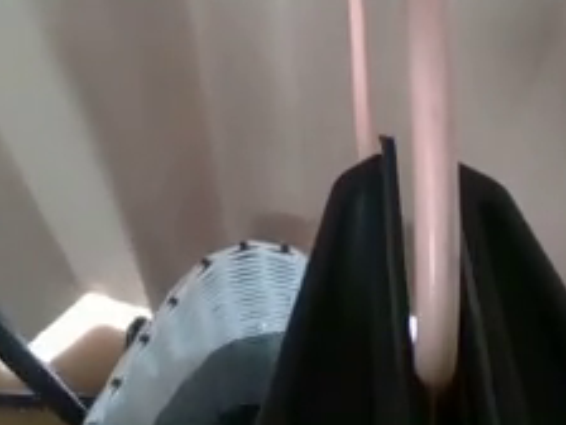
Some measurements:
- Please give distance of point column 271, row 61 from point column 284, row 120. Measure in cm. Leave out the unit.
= 8.2
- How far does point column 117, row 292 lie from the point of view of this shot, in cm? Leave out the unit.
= 103.0
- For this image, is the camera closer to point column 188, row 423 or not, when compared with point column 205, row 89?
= No
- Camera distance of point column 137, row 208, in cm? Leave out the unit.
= 81.3
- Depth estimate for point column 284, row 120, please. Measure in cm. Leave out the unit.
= 68.9
